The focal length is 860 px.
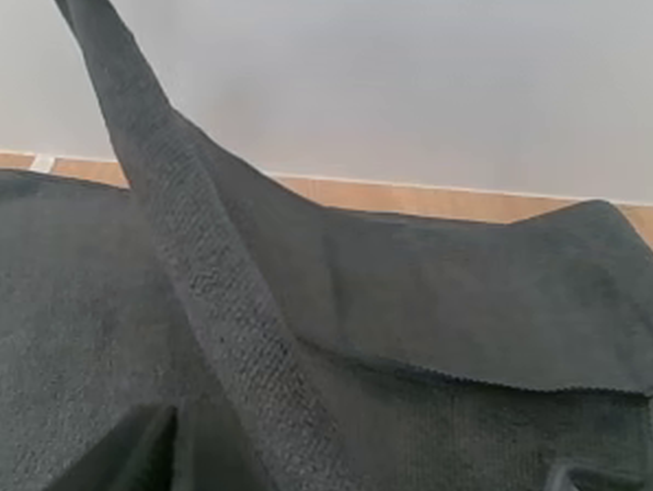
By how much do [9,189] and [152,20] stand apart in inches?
4.55

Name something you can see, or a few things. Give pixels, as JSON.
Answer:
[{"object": "taut strip", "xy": [193, 255]}]

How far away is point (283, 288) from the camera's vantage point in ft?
1.270

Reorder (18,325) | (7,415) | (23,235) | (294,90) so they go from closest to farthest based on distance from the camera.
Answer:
1. (7,415)
2. (18,325)
3. (23,235)
4. (294,90)

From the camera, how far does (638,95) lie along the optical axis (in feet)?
1.531

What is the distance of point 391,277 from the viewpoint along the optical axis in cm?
40.7

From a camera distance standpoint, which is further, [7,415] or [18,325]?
[18,325]

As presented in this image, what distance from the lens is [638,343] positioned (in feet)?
1.253

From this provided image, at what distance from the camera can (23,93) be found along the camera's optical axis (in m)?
0.463

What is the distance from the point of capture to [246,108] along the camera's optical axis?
469 mm

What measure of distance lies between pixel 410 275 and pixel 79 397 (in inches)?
6.62

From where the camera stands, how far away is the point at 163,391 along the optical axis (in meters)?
0.324

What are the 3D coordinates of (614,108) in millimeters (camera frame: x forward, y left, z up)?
(471, -155, 75)

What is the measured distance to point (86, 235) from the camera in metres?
0.412

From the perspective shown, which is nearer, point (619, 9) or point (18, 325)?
point (18, 325)

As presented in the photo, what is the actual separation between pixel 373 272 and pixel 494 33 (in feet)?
0.472

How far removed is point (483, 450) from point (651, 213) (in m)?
0.238

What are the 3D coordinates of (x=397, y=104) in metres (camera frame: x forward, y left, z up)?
(0.469, -0.038, 0.077)
